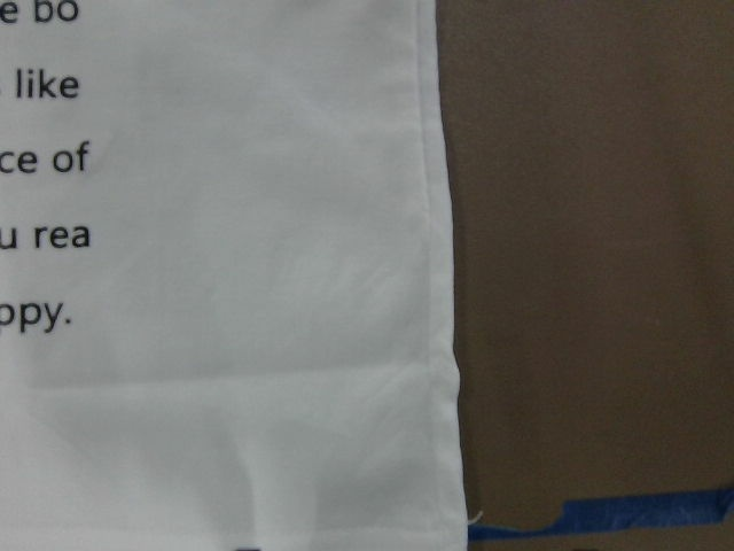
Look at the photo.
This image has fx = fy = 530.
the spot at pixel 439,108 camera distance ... 6.2 inches
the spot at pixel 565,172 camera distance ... 6.2 inches
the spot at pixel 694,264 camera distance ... 6.1 inches
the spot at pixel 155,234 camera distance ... 6.1 inches
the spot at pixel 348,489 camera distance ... 6.0 inches
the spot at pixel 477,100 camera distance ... 6.2 inches
